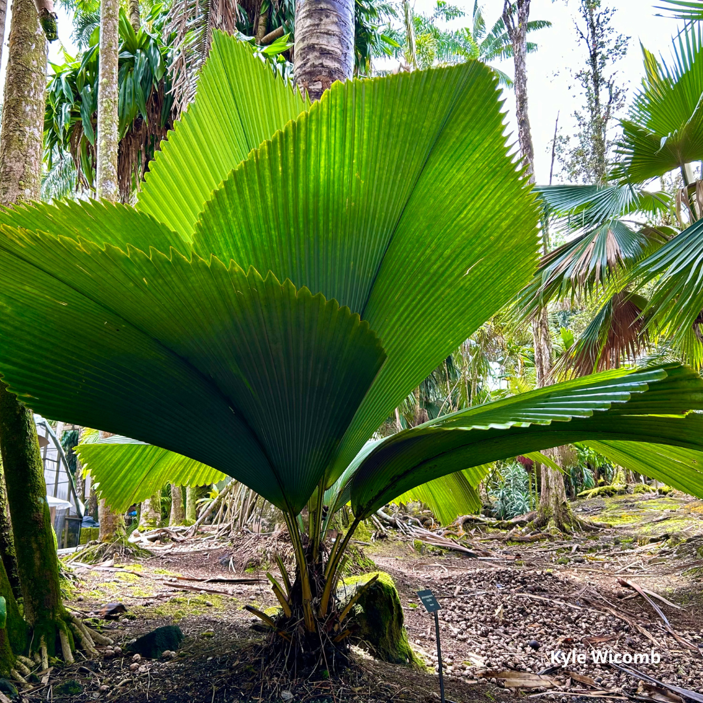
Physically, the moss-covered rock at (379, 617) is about 1.4 feet in length.
